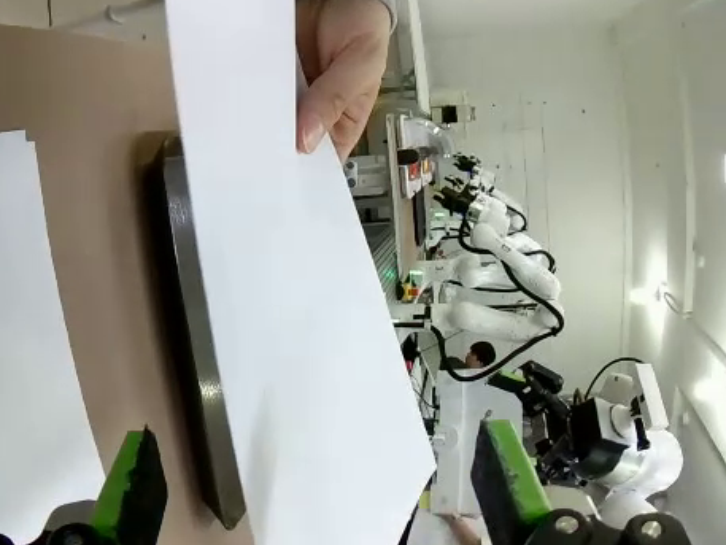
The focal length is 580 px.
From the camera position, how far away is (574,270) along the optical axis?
4.703m

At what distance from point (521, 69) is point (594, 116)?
0.708 m

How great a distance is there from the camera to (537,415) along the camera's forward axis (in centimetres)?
62.6

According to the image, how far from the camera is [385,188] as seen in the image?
6.690 feet

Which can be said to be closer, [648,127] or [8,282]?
[8,282]

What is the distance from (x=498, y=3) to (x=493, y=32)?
0.580 meters

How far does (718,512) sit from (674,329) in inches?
55.79

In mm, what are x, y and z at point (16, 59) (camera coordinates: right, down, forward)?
(-218, -137, 302)

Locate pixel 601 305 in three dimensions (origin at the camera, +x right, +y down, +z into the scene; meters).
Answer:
(2.098, 0.295, 4.754)

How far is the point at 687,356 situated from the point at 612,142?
5.886 feet

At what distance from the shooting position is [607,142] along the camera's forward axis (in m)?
4.327

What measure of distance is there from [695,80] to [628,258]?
6.053 ft

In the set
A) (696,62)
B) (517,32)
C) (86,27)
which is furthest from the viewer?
(517,32)

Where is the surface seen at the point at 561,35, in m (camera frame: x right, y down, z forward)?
(1.619, -1.860, 4.136)

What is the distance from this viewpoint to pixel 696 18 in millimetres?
2856

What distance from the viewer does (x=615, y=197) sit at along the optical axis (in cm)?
445.0

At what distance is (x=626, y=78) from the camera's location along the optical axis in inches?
163.38

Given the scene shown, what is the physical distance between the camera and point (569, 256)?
184.14 inches

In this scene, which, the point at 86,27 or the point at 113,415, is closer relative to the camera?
the point at 113,415

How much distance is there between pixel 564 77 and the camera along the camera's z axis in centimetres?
423.5

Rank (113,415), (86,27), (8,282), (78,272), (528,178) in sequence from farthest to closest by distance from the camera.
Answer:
1. (528,178)
2. (86,27)
3. (113,415)
4. (78,272)
5. (8,282)

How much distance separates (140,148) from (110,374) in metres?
0.189

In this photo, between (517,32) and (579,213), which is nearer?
(517,32)
